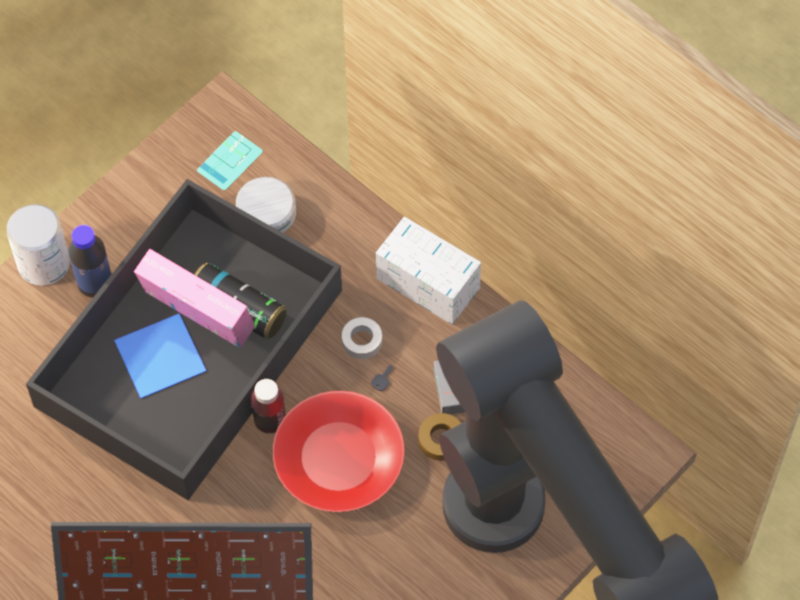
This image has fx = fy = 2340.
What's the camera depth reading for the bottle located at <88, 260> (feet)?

Depth: 10.5 feet.

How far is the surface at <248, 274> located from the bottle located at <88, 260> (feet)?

approx 0.8 feet

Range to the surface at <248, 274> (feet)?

Close to 10.9 feet.

